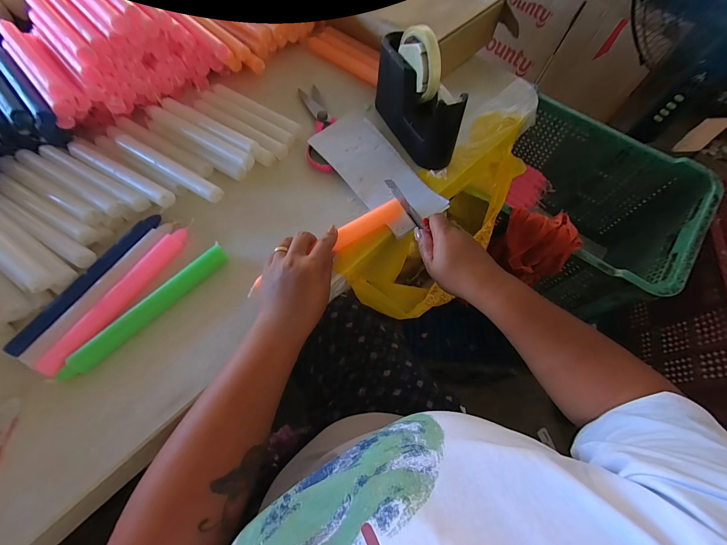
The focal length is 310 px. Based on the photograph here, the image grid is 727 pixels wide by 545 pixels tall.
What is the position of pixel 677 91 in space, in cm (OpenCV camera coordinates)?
(70.8, -40.9, 69.1)

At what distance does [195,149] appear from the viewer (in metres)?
0.455

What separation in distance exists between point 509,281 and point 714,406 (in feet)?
2.035

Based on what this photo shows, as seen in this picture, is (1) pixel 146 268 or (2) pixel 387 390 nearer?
(1) pixel 146 268

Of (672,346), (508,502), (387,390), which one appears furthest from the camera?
(672,346)

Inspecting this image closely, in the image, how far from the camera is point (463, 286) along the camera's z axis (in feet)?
1.115

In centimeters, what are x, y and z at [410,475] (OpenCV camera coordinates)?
(3.1, 13.4, 20.3)

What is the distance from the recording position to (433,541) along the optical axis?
6.44 inches

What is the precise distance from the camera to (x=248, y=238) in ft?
1.363

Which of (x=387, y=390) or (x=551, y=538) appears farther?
(x=387, y=390)

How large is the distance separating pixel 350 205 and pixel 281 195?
0.335 ft

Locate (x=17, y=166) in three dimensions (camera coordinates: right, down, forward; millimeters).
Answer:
(-482, -148, 428)

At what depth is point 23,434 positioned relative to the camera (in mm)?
308

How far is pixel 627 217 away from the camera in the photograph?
0.819 m

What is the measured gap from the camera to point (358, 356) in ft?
1.584

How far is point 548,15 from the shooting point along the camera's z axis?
44.97 inches

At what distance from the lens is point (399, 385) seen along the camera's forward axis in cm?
44.9

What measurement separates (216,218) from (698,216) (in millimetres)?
902

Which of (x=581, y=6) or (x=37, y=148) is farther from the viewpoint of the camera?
(x=581, y=6)

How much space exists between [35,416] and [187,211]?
27.2cm

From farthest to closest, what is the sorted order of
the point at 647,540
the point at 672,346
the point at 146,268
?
1. the point at 672,346
2. the point at 146,268
3. the point at 647,540

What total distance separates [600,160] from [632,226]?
206mm

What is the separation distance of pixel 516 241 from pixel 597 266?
0.147 m
